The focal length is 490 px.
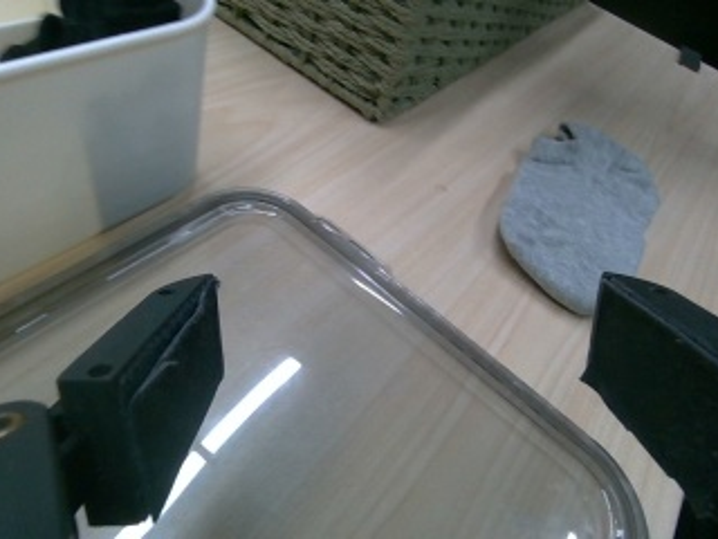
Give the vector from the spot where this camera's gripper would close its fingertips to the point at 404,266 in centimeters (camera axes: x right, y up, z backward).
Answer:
(1.0, 0.9, -9.9)

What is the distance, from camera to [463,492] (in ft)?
0.51

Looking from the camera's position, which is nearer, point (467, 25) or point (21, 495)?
point (21, 495)

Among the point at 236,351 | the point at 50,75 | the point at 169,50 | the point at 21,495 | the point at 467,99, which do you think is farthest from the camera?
the point at 467,99

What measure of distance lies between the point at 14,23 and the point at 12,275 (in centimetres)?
8.8

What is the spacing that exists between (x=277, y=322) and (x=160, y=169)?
2.85 inches

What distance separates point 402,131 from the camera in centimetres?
27.3

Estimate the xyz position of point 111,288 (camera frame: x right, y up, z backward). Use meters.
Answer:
(-0.086, -0.007, -0.169)

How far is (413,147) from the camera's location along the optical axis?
266 mm

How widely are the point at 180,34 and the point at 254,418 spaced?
0.394ft

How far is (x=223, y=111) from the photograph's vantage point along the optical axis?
0.25 meters

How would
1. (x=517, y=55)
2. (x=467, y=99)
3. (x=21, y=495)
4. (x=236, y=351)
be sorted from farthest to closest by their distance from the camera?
(x=517, y=55) > (x=467, y=99) > (x=236, y=351) > (x=21, y=495)

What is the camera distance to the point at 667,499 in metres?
0.17

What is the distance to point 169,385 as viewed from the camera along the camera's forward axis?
0.245ft

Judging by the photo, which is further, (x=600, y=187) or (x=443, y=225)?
(x=600, y=187)

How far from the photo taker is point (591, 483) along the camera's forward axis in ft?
0.55

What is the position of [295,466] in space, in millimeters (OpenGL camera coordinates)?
(-20, -60, -148)

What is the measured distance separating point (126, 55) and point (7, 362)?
0.321 ft

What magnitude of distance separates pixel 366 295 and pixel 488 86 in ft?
0.68

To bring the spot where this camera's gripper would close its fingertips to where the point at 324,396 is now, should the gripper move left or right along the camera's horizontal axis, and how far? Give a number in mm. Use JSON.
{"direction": "left", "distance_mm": 22}

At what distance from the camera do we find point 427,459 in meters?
0.16

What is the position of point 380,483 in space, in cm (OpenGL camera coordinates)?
(0.7, -6.7, -15.2)

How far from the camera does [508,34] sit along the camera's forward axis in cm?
35.2

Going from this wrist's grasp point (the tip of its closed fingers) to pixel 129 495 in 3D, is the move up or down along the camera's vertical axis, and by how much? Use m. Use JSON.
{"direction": "down", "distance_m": 0.023}

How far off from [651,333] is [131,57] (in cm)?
14.5

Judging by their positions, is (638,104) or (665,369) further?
(638,104)

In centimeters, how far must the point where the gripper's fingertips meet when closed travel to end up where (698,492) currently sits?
6.4
